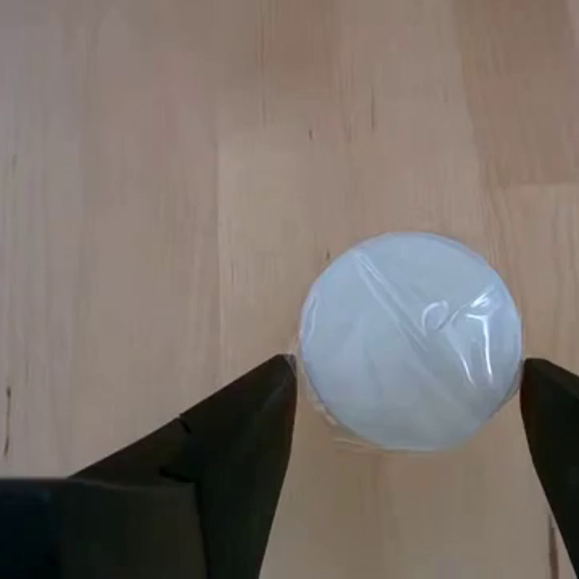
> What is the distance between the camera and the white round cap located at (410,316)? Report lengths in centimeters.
About 10.1 cm
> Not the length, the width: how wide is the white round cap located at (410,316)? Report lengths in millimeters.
About 43 mm
